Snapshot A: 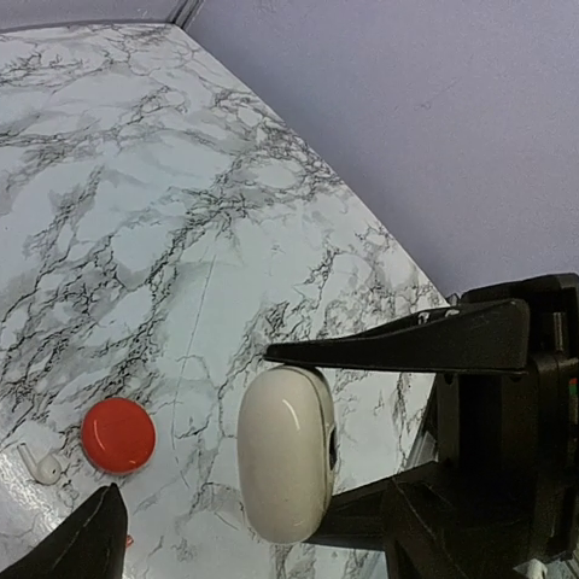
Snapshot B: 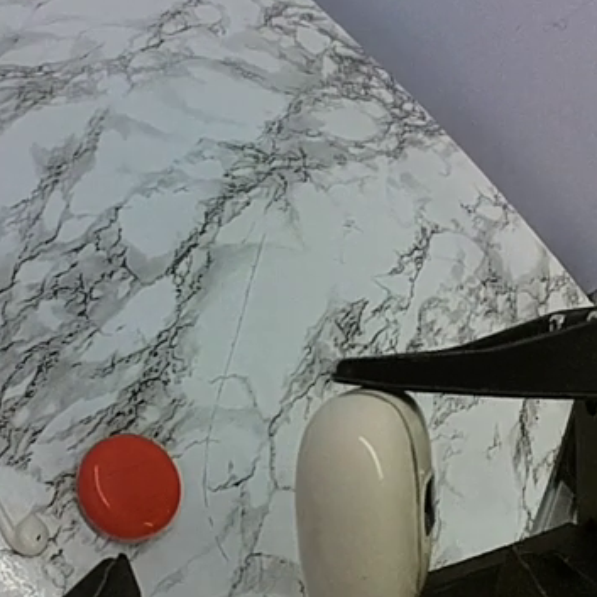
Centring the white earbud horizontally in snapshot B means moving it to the right.
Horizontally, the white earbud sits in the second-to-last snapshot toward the left.
